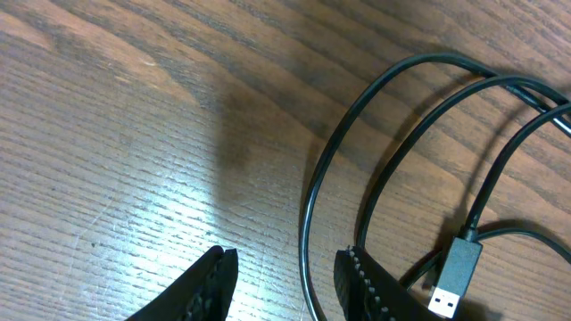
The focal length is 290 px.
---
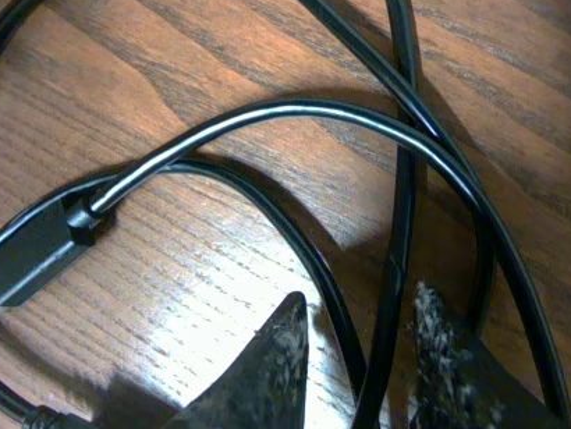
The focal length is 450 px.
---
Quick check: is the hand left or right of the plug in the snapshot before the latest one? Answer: left
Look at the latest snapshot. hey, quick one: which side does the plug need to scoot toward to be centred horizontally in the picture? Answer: right
